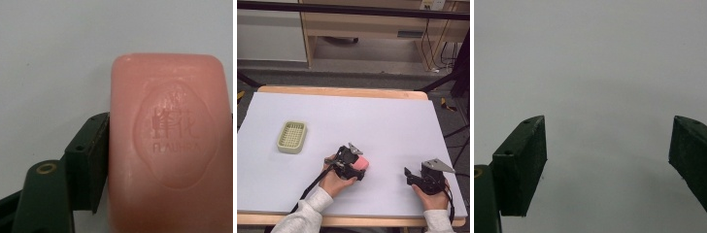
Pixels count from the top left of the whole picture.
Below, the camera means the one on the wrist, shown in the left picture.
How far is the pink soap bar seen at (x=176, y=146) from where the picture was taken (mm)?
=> 75mm
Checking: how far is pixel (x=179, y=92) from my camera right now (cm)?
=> 8.0cm
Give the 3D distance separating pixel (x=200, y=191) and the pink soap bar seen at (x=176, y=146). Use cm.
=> 1.8cm
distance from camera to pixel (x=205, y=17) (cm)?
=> 13.1cm
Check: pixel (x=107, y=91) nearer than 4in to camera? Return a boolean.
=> false
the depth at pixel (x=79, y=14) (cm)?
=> 13.9cm
